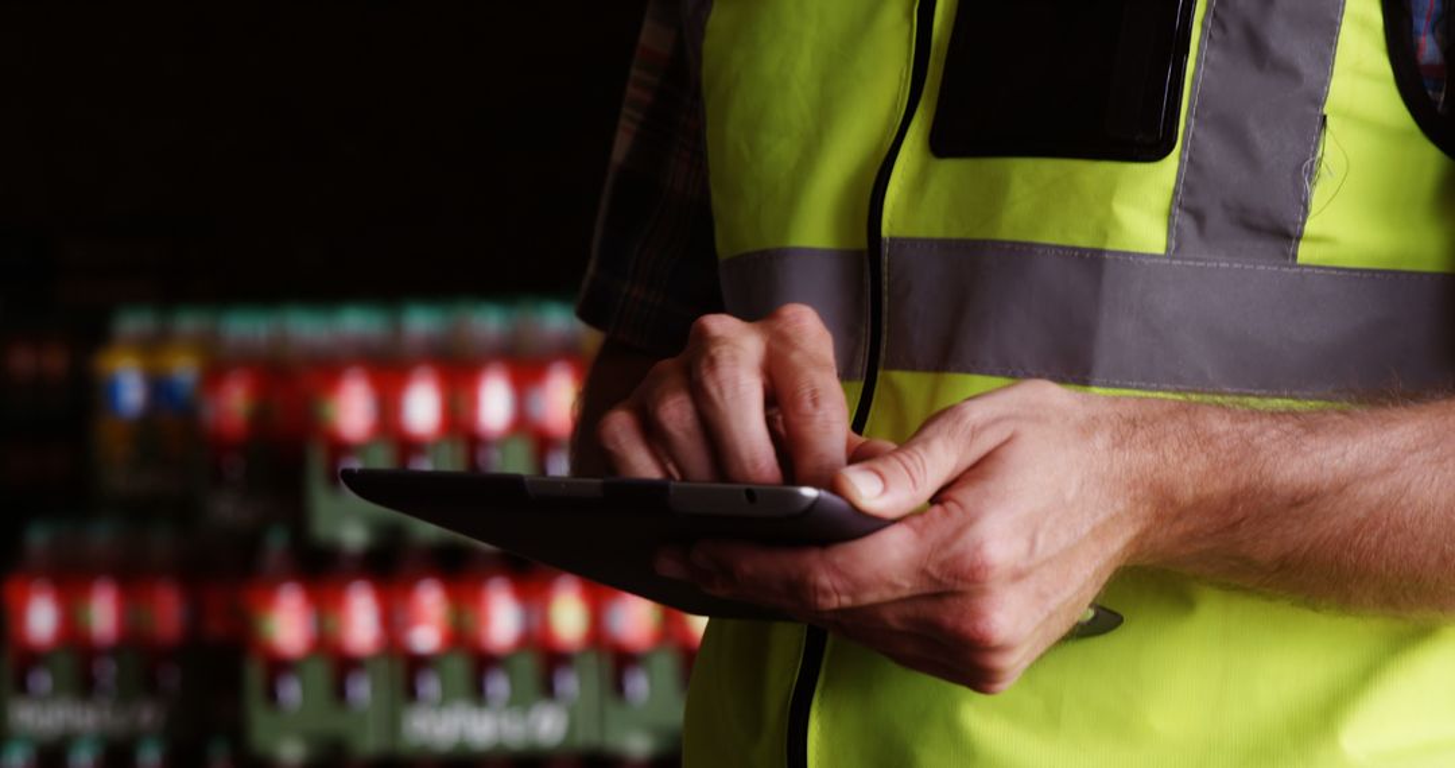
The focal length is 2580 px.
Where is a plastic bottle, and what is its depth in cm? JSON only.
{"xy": [237, 418], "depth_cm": 261.4}
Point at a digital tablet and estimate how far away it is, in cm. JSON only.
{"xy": [616, 523], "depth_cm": 89.8}
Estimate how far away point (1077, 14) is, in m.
1.040
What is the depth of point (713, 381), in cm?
93.4
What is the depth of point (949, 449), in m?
0.871
